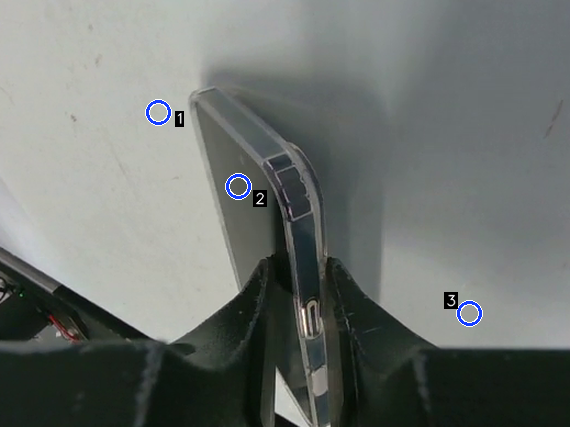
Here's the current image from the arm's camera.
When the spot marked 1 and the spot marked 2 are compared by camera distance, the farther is the spot marked 1.
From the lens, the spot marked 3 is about 15.1cm away.
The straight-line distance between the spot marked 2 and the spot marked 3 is 9.4cm.
